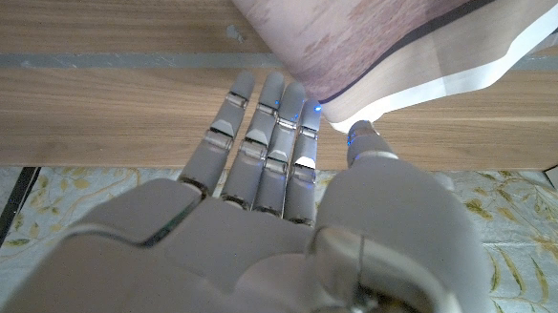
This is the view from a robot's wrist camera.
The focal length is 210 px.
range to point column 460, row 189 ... 17.3 in
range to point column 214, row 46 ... 9.8 in
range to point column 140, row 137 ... 15.7 in
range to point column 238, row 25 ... 9.0 in
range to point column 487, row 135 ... 14.6 in
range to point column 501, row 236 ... 14.5 in
